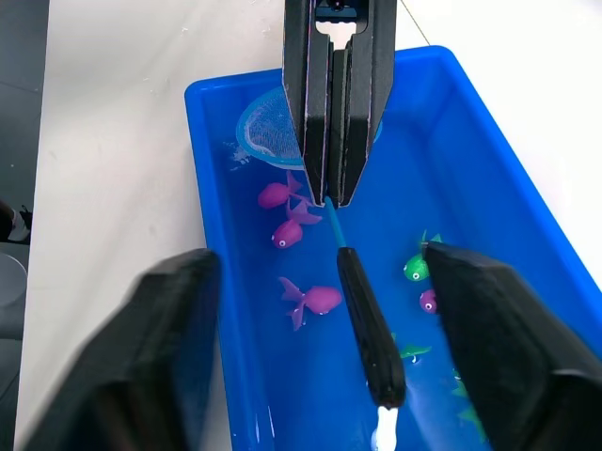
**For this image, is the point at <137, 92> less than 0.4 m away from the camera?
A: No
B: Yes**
B

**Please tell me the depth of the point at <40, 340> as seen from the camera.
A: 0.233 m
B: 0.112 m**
A

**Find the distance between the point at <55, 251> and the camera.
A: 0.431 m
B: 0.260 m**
B

